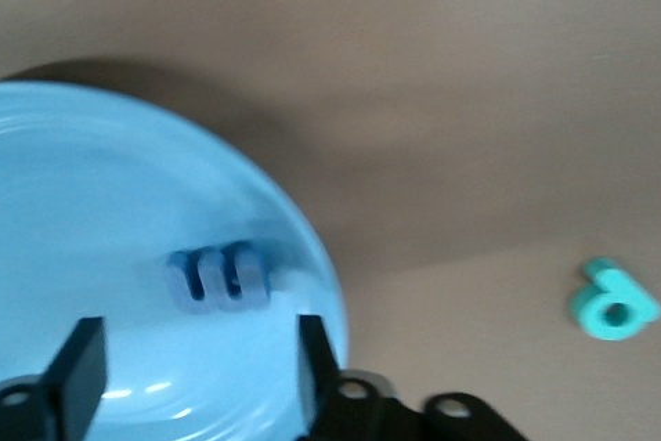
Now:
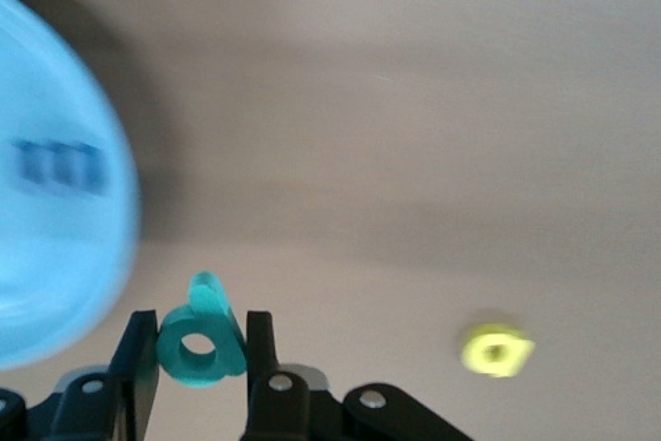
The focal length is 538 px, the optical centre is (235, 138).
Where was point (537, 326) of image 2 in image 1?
out of view
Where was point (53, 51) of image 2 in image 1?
[197, 151]
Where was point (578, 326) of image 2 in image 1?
out of view
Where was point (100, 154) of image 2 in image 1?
[275, 248]
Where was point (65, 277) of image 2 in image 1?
[263, 391]
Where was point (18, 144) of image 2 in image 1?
[174, 261]
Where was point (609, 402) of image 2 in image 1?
out of view
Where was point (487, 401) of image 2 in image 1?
out of view
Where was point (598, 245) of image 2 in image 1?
out of view
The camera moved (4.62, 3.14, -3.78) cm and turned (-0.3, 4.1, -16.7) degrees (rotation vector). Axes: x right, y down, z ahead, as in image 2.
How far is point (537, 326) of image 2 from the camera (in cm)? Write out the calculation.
Match in image 1: out of view, so can't triangulate
Estimated depth ≈ 25.4 cm
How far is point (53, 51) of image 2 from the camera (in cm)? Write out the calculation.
Match in image 1: (197, 151)
Lens distortion: small
Corrected for the turn = (197, 151) rotated by (0.3, -4.1, 16.7) degrees = (157, 131)
Parallax in x = 157 − 53 = 104 px
Pixels from centre = 157 − 235 = -78 px
Depth = (focal length × move right − pixels from centre × move ahead) ÷ parallax = (538 × 4.62 − (-78) × (-3.78)) ÷ 104 = (2485.56 − 294.84) ÷ 104 = 2190.72 ÷ 104 = 21.1 cm
